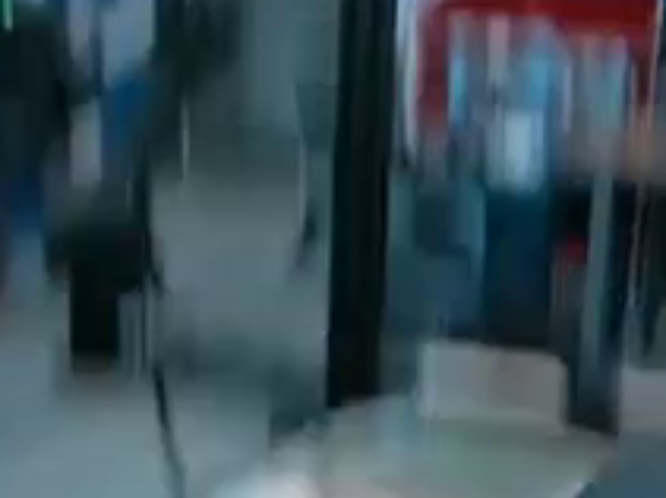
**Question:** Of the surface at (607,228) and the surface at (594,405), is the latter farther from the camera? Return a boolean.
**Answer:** false

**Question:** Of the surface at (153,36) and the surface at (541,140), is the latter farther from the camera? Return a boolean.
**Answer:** false

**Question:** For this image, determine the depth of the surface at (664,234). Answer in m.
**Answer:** 2.7 m

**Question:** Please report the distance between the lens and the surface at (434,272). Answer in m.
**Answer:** 2.7 m

